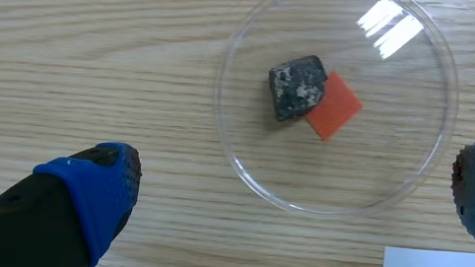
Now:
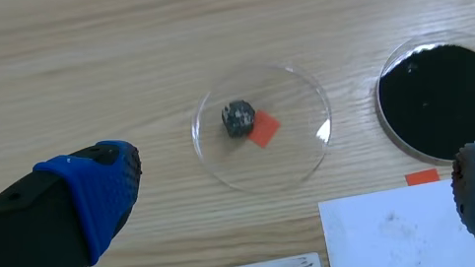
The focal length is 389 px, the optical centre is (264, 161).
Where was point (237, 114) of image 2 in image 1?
[301, 91]
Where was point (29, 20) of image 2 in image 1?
out of view
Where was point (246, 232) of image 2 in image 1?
[269, 261]
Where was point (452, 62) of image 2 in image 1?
out of view
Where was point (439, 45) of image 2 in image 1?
out of view
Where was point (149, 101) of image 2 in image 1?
[148, 6]
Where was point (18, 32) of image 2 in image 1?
out of view
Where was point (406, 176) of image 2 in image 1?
out of view
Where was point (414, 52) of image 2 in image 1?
out of view
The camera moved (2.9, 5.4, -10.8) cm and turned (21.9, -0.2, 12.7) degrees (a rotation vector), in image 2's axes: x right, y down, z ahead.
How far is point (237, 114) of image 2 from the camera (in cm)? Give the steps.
Match in image 1: (301, 91)
Lens distortion: small
Without the rotation = (301, 91) rotated by (-21.9, 0.2, -12.7) degrees = (303, 234)
Parallax in y = 234 - 114 = 120 px
Pixels from centre = 234 - 161 = 73 px
Depth = (focal length * move down - pixels from centre * move ahead) / parallax = (389 * 5.4 - 73 * (-10.8)) / 120 = (2100.6 - (-788.4)) / 120 = 2889 / 120 = 24.1 cm
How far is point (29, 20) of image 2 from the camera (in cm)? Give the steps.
Match in image 1: out of view, so can't triangulate
Depth: about 30.9 cm
